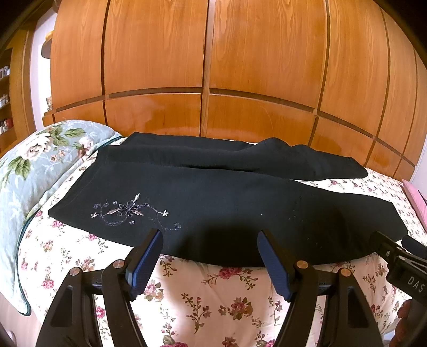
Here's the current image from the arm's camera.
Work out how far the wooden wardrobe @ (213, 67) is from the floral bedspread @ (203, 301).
I'd say 0.527 m.

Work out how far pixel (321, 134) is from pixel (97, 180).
I'd say 0.675 m.

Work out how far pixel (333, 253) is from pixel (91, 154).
I'd say 0.617 m.

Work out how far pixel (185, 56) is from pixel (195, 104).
I'd say 0.162 m.

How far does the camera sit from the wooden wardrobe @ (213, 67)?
Depth: 0.385 m.

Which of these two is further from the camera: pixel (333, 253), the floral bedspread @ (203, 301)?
It would be pixel (333, 253).

